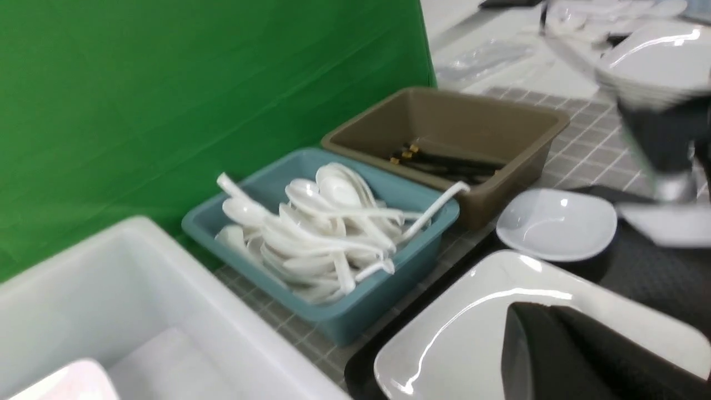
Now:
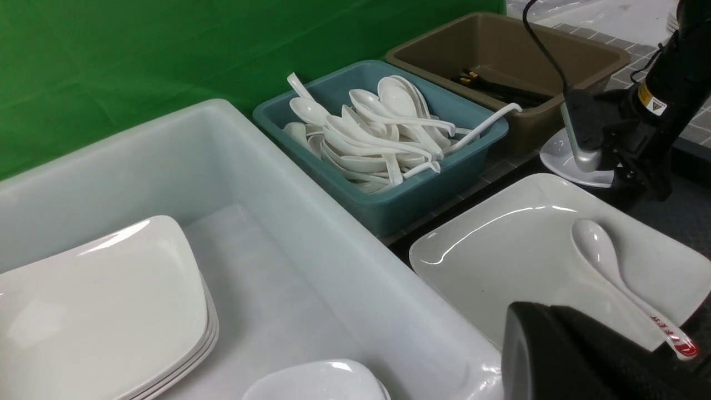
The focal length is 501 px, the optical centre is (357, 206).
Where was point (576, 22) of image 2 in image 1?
[506, 83]
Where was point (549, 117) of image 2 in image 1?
[500, 189]
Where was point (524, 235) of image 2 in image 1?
[497, 326]
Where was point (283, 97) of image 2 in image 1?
[214, 200]
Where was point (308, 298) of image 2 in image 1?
out of view
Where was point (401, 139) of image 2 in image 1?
[348, 232]
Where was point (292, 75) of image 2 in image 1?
[222, 176]
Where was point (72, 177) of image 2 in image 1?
out of view
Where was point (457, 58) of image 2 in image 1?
[395, 134]
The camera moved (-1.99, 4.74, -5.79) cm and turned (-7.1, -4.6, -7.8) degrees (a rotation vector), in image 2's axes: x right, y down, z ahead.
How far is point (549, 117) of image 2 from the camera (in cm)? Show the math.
Match in image 1: (500, 189)
Lens distortion: small
With the camera's turn undone = (500, 189) rotated by (7.1, 4.6, 7.8) degrees = (552, 148)
Shift in y = 148 − 117 = 31 px
Pixels from centre = 148 − 206 = -58 px
Depth = (focal length × move down − pixels from centre × move ahead) / shift = (501 × 4.74 − (-58) × (-5.79)) / 31 = (2374.74 − 335.82) / 31 = 2038.92 / 31 = 65.8 cm
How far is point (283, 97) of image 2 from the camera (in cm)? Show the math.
Match in image 1: (214, 200)
Lens distortion: small
With the camera's turn undone = (214, 200) rotated by (7.1, 4.6, 7.8) degrees = (261, 122)
Shift in y = 122 − 97 = 25 px
Pixels from centre = 122 − 206 = -84 px
Depth = (focal length × move down − pixels from centre × move ahead) / shift = (501 × 4.74 − (-84) × (-5.79)) / 25 = (2374.74 − 486.36) / 25 = 1888.38 / 25 = 75.5 cm
